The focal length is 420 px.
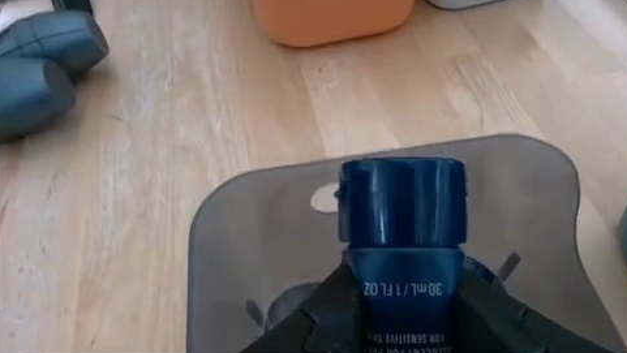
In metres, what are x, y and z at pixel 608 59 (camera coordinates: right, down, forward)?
(0.223, -0.089, 0.304)

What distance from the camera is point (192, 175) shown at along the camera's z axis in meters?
0.259

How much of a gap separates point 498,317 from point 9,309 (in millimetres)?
232

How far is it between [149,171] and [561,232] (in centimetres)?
23.2

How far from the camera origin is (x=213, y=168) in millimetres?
261

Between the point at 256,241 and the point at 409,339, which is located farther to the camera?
the point at 256,241

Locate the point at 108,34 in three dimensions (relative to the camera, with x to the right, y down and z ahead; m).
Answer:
(-0.161, -0.112, 0.357)

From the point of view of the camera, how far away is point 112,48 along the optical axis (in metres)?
0.344

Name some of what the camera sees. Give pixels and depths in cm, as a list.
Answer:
- dark grey translucent bin (262, 211): 17.9 cm
- dark blue tube (403, 242): 8.1 cm
- cap (403, 205): 8.2 cm

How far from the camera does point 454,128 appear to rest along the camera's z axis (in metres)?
0.269

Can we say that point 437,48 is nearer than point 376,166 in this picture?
No

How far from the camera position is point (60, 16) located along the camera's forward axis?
0.986ft

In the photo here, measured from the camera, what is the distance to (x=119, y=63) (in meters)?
0.332

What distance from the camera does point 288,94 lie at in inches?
11.77

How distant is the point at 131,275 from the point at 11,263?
0.064 meters

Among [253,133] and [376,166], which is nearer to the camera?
[376,166]

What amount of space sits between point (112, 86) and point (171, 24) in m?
0.080

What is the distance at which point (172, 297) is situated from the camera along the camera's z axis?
0.210 meters
